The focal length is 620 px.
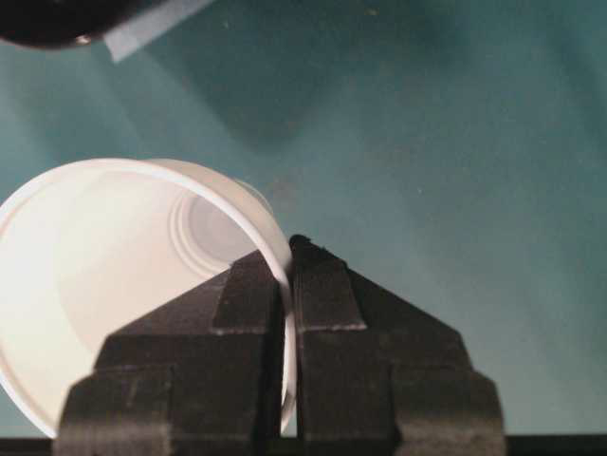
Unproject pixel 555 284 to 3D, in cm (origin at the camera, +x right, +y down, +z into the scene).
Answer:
(10.3, 1.9, 24.9)

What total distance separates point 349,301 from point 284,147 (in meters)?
0.154

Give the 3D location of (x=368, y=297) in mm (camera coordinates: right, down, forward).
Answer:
(12, 10, 105)

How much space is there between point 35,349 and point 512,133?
7.14 inches

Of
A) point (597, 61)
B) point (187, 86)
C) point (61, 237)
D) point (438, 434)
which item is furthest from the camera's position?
point (187, 86)

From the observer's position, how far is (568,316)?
25.2 centimetres

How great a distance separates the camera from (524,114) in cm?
23.3

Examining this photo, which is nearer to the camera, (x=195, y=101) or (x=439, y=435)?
(x=439, y=435)

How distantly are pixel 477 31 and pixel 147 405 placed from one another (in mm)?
196

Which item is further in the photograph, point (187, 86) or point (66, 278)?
point (187, 86)

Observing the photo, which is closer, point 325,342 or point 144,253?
point 325,342

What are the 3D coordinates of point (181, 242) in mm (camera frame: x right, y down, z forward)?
(-34, 2, 175)

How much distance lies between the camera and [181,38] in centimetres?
24.2

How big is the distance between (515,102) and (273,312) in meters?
0.164

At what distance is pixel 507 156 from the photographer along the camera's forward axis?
0.780ft

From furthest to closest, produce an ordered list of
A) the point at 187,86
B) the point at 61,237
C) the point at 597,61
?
the point at 187,86, the point at 597,61, the point at 61,237

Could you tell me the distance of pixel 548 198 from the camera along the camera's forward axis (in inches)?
9.45

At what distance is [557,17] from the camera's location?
221 mm

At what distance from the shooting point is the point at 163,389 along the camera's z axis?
79mm

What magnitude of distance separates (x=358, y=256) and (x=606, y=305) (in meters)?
0.102

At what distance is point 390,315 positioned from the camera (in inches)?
3.78

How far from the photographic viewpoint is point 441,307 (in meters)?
0.259

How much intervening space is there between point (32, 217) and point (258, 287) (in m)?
0.059
